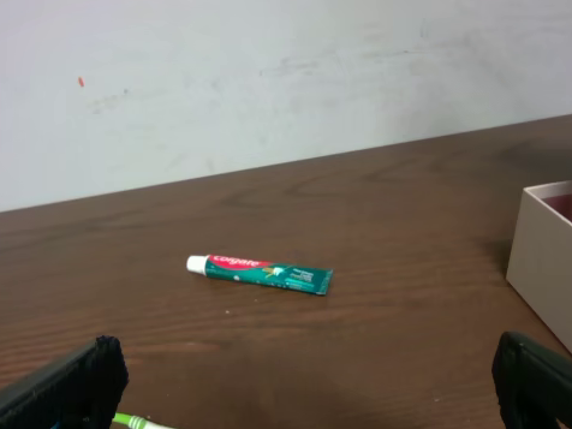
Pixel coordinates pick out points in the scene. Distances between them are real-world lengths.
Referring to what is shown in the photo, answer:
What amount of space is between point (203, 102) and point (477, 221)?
0.40 meters

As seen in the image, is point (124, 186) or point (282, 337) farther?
point (124, 186)

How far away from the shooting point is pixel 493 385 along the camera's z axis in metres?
0.26

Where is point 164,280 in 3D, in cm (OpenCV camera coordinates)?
(-12.7, 6.9, 41.2)

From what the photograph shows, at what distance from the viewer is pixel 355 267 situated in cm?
38.6

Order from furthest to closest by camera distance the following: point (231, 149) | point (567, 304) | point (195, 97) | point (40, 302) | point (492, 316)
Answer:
point (231, 149) → point (195, 97) → point (40, 302) → point (492, 316) → point (567, 304)

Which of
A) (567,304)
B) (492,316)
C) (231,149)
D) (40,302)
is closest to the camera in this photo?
(567,304)

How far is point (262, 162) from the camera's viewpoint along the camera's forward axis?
62.4 cm

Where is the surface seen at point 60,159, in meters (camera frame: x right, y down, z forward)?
(-0.336, -0.082, 0.591)

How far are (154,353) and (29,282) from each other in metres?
0.22

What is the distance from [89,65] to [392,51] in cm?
42.0

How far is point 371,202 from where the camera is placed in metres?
0.48

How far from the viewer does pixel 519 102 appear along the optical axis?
0.61 metres

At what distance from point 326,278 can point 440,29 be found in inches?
16.37

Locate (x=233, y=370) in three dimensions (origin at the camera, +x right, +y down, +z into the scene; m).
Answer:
(-0.040, 0.121, 0.302)

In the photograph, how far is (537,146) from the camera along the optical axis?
55.3cm

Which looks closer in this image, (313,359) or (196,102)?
(313,359)

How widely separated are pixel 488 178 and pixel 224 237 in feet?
1.13

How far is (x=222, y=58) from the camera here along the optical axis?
1.780 ft

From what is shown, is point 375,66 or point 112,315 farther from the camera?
point 375,66

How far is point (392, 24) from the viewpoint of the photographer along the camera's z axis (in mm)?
539

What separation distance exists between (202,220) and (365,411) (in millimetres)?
322

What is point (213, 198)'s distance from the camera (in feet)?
1.82
